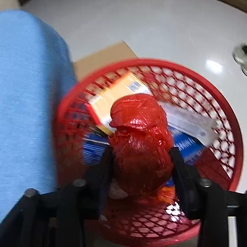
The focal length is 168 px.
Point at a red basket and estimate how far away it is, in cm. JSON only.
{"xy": [230, 112], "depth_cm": 20.5}
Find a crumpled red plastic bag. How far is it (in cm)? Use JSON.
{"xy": [141, 140], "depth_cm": 10.5}
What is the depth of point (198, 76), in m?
0.231
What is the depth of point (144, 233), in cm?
14.7
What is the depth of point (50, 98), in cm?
16.2
